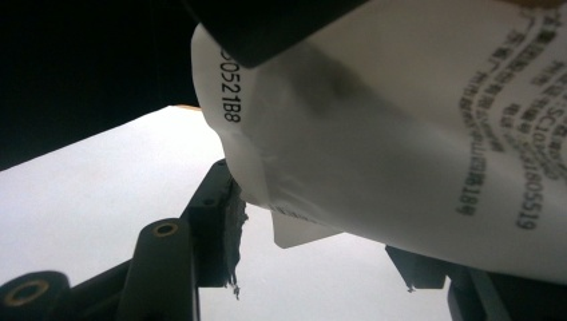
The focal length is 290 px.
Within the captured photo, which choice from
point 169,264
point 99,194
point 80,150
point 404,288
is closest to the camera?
point 169,264

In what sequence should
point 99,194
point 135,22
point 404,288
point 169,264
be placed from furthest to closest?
point 135,22
point 99,194
point 404,288
point 169,264

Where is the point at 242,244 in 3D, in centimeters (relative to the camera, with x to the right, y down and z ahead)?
(-3.4, 7.2, 24.7)

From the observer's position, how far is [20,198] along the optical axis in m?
0.272

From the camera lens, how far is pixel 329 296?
0.209 metres

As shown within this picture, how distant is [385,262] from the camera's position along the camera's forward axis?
24.2cm

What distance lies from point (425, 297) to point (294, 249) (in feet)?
0.344

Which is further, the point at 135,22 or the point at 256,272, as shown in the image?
the point at 135,22

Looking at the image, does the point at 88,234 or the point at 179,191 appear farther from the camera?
the point at 179,191

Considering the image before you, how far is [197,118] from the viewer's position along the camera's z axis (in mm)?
501

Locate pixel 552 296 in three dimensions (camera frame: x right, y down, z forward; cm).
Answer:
(4.7, 2.4, 5.1)

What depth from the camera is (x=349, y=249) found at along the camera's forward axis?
253 millimetres

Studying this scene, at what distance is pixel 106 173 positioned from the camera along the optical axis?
0.325m

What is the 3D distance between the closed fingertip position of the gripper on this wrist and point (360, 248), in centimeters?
17.0

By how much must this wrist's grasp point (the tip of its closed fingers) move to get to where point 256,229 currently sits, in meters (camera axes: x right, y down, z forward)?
(-0.033, 0.056, 0.152)

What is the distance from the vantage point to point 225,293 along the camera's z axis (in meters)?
0.204

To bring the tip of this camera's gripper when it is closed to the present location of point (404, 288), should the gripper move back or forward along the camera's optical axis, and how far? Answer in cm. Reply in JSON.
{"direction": "forward", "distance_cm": 10.8}

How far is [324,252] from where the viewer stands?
0.247 meters

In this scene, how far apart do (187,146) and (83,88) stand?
92.7cm

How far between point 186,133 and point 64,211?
206mm

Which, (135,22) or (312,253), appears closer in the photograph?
(312,253)

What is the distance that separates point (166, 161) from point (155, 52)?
3.649ft

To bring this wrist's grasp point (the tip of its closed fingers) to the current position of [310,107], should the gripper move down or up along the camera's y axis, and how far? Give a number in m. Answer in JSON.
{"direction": "up", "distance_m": 0.017}

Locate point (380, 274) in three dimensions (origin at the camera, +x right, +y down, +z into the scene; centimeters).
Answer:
(7.7, 9.1, 23.0)

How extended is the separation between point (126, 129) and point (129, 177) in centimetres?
14.4

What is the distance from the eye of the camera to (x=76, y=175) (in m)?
0.315

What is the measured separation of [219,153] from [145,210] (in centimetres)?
13.8
